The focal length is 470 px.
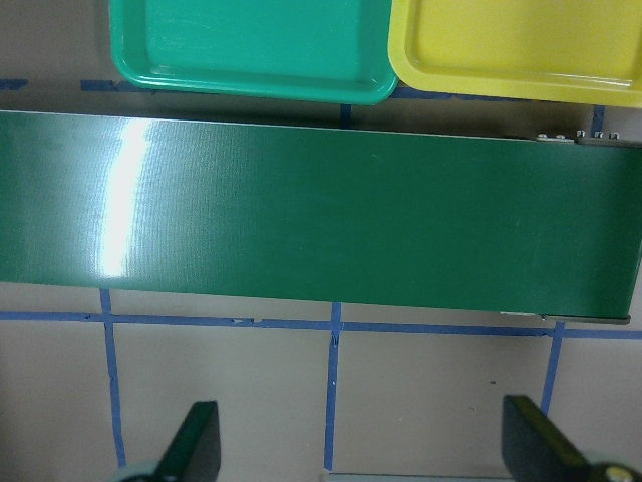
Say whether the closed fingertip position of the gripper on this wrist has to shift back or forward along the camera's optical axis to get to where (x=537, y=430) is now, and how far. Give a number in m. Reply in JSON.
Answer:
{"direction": "back", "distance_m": 0.038}

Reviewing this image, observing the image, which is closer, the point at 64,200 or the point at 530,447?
the point at 530,447

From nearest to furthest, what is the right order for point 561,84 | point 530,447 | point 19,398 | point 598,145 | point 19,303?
point 530,447, point 598,145, point 561,84, point 19,303, point 19,398

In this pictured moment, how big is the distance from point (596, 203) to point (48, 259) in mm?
471

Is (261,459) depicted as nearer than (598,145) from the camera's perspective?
No

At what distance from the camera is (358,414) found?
528 millimetres

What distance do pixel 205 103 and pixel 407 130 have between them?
193 mm

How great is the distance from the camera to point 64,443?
0.55m

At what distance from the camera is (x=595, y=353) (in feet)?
1.65

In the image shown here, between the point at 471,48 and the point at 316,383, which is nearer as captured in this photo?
the point at 471,48

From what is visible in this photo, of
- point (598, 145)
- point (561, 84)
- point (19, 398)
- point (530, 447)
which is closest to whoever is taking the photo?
point (530, 447)

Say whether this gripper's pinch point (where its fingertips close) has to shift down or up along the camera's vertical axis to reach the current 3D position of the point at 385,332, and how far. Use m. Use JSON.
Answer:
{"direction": "down", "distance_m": 0.041}

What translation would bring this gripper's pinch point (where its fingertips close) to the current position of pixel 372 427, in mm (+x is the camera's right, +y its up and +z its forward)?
(45, -154, 372)

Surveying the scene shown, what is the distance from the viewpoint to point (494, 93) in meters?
0.40

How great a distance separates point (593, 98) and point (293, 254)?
29.3cm

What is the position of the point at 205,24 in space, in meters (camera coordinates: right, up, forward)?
(-0.106, 0.194, 0.418)

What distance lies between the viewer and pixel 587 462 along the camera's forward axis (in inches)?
4.41

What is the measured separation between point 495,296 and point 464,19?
24.7 centimetres

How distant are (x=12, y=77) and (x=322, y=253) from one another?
33.7 cm

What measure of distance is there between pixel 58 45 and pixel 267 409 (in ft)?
1.39

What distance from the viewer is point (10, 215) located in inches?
15.70

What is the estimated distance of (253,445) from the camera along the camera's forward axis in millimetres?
542

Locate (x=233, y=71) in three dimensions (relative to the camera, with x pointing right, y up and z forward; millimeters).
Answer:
(-82, 155, 428)

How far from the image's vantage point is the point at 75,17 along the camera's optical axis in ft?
1.38

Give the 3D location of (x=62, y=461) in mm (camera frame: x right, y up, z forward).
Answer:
(-312, -264, 555)

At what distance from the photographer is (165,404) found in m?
0.53

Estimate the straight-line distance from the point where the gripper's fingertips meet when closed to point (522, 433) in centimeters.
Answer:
5.3
